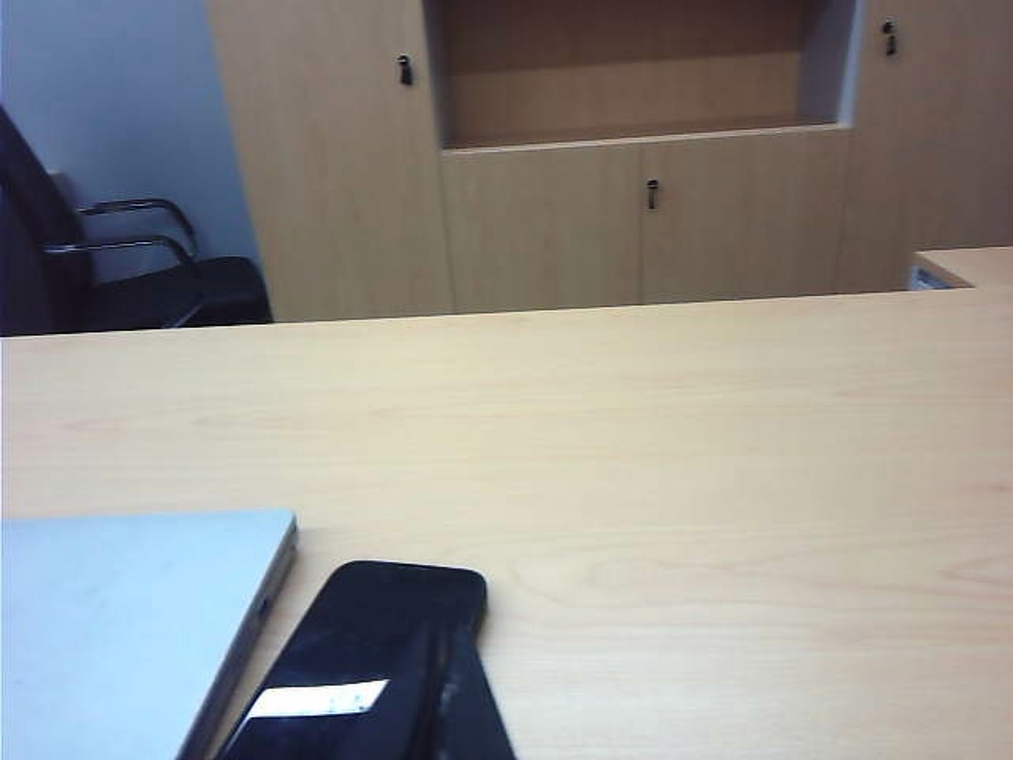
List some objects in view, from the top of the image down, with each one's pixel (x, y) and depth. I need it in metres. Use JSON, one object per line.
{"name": "wooden cabinet", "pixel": [330, 103], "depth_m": 1.773}
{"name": "wooden cabinet", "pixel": [931, 167], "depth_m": 1.790}
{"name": "wooden cabinet", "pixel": [760, 214], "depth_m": 1.854}
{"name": "wooden cabinet", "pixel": [545, 228], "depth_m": 1.884}
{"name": "black office chair", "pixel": [222, 290], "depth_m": 2.044}
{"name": "silver laptop", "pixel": [124, 637], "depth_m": 0.317}
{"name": "black smartphone", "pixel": [342, 654], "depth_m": 0.308}

